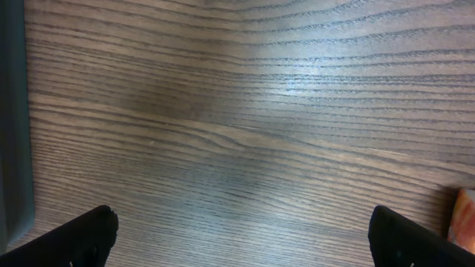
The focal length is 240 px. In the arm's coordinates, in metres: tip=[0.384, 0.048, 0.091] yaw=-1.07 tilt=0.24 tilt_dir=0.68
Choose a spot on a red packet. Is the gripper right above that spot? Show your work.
Red packet: pixel (462, 223)
Spot straight below the gripper: (242, 149)
Error right in the picture ~ 0.177 m
Error up in the picture ~ -0.056 m
Picture right, in the arm's axes = (cos(yaw), sin(yaw)) = (cos(-1.07), sin(-1.07)) = (0.480, -0.877)
Picture up, in the arm's axes = (-sin(yaw), cos(yaw)) = (0.877, 0.480)
Move = error right * picture right + error up * picture up = 0.177 * (0.480, -0.877) + (-0.056) * (0.877, 0.480) = (0.036, -0.182) m
Target = tip + move = (0.384, 0.048) + (0.036, -0.182) = (0.420, -0.134) m
Length of the move = sqrt(0.036**2 + (-0.182)**2) = 0.186 m
Lined up (within 0.02 m)? 0.186 >= 0.02, so no
